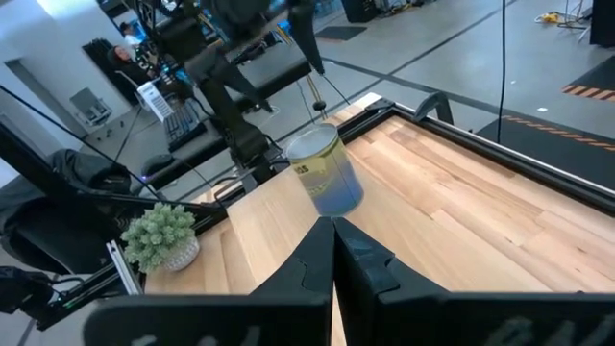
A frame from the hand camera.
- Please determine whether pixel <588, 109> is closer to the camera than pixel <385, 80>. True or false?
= True.
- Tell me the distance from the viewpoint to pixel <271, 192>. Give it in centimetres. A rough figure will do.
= 50
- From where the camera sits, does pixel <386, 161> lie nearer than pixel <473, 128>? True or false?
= True.
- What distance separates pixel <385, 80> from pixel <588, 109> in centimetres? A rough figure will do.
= 161
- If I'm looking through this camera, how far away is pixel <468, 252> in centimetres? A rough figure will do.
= 29
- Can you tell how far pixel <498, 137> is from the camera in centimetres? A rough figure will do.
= 165
